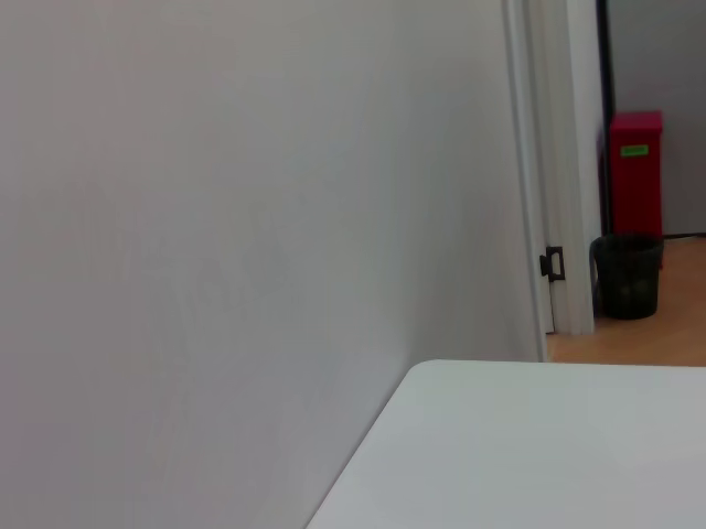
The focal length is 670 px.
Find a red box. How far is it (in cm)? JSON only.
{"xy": [637, 165], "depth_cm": 265.4}
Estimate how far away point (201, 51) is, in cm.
45.6
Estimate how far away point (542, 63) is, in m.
2.143
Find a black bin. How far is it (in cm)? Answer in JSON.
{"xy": [628, 277], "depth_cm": 237.2}
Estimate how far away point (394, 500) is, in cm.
56.2
